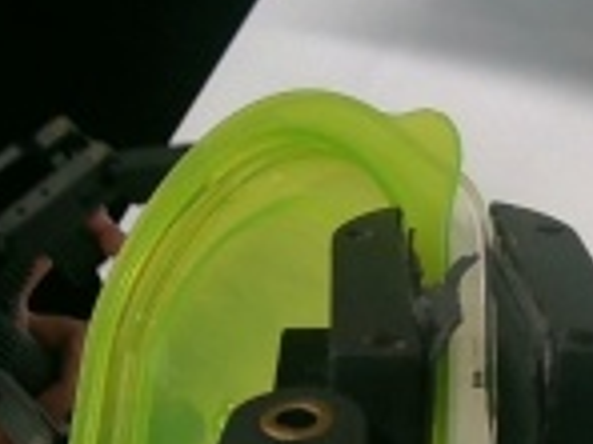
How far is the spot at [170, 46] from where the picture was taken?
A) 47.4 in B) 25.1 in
A)
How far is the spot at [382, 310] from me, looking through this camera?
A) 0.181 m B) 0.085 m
B)
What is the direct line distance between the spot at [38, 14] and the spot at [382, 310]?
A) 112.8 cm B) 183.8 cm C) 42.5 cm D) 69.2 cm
A)
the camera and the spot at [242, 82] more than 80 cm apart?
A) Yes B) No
B)
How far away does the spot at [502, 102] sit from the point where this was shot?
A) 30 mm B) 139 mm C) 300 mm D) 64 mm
C)
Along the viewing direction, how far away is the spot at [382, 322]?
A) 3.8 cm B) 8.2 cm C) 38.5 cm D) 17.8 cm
B)
